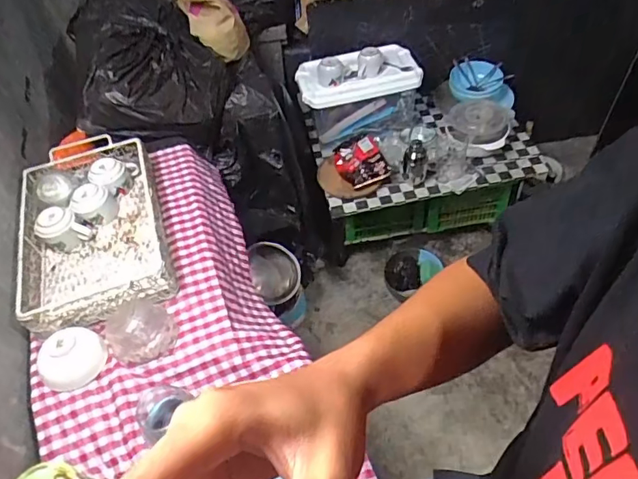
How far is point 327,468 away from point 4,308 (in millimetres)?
858

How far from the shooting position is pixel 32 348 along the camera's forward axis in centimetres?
88.9

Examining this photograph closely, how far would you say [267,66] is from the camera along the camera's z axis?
5.708 ft

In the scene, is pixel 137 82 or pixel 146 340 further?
pixel 137 82

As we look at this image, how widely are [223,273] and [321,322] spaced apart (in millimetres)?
856

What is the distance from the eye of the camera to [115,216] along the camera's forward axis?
1.087 meters

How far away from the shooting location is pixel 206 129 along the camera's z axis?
1.260 m

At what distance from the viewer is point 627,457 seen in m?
0.236

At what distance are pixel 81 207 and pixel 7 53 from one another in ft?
2.037

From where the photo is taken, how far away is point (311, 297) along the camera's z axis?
1812mm

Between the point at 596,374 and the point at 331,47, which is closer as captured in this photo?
the point at 596,374

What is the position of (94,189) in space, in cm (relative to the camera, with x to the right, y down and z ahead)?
(-47.6, -10.7, 105.5)

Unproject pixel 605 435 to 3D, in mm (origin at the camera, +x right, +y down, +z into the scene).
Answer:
(147, 100, 255)

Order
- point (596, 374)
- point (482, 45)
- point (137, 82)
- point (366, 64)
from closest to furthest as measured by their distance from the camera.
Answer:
point (596, 374) < point (137, 82) < point (366, 64) < point (482, 45)

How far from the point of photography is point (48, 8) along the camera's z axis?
1797 millimetres

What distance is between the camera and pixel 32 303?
0.948m

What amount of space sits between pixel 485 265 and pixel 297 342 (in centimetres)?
58.5

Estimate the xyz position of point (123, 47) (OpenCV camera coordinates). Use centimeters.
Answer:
(-45.9, -45.1, 116.6)

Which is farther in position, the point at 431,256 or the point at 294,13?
the point at 431,256

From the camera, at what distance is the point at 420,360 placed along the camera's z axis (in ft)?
1.055

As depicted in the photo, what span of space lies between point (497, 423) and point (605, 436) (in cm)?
134.1

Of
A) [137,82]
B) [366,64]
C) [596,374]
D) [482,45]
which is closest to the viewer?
[596,374]

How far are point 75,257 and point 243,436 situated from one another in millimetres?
944
